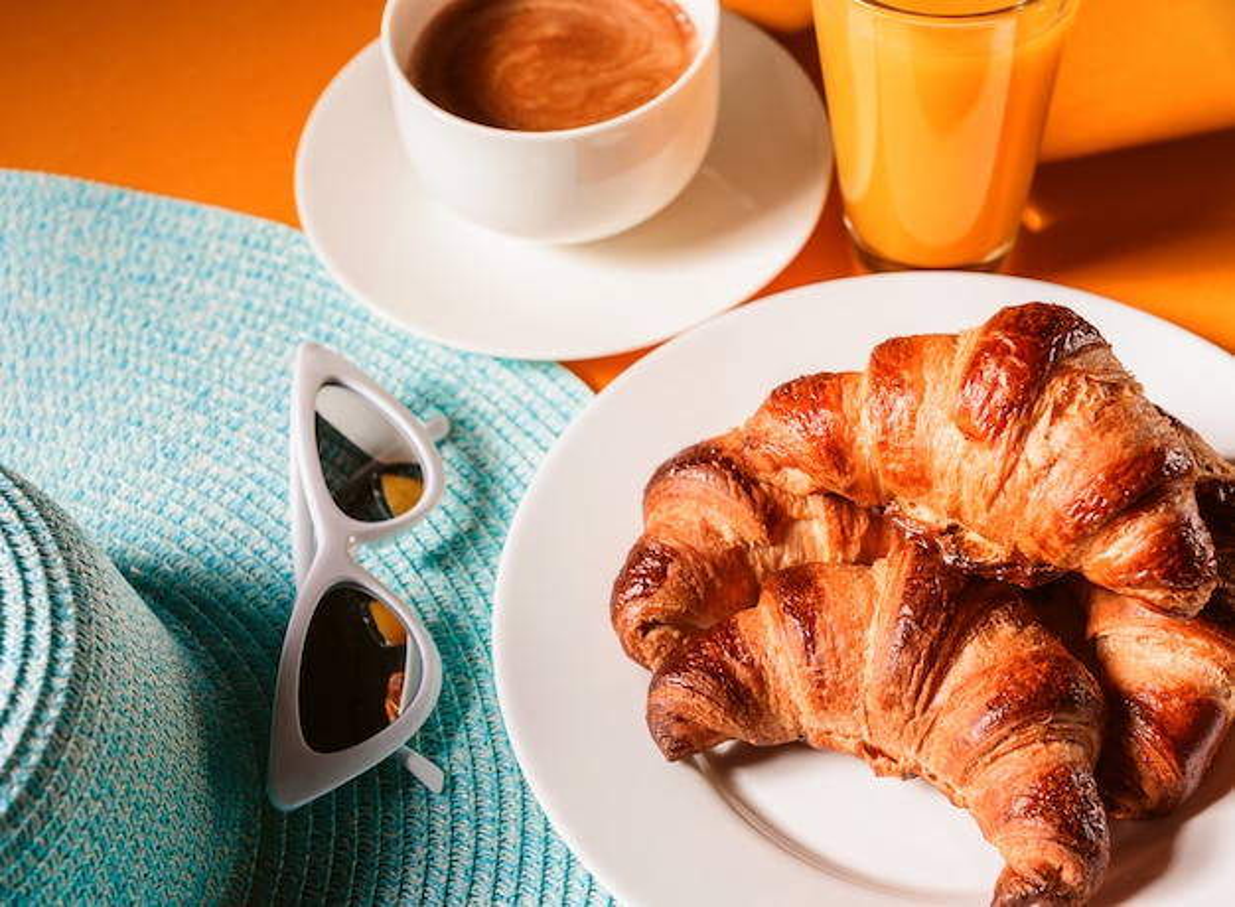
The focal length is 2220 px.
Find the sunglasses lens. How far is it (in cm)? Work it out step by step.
Position in the image: (354, 671)
Opposite edges: (336, 752), (365, 594)
Size in the image = √((365 − 336)² + (752 − 594)²) = 161 px
Real size ≈ 4.5 cm
Distance = focal length × real size / size in the image = 2220 × 4.5 / 161 = 62.0 cm
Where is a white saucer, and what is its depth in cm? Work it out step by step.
Position in the image: (569, 279)
Opposite edges: (312, 243), (825, 196)
Size in the image = √((825 − 312)² + (243 − 196)²) = 515 px
Real size ≈ 16.8 cm
Distance = focal length × real size / size in the image = 2220 × 16.8 / 515 = 72.4 cm
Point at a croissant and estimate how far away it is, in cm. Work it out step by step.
Position in the image: (1005, 454)
Opposite edges: (776, 391), (1198, 513)
Size in the image = √((1198 − 776)² + (513 − 391)²) = 439 px
Real size ≈ 11.0 cm
Distance = focal length × real size / size in the image = 2220 × 11.0 / 439 = 55.6 cm
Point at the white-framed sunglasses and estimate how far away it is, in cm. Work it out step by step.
Position in the image: (340, 600)
Opposite edges: (344, 781), (356, 367)
Size in the image = √((356 − 344)² + (781 − 367)²) = 414 px
Real size ≈ 11.8 cm
Distance = focal length × real size / size in the image = 2220 × 11.8 / 414 = 63.3 cm
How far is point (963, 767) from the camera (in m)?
0.553
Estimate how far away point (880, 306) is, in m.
0.662
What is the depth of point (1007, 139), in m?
0.671
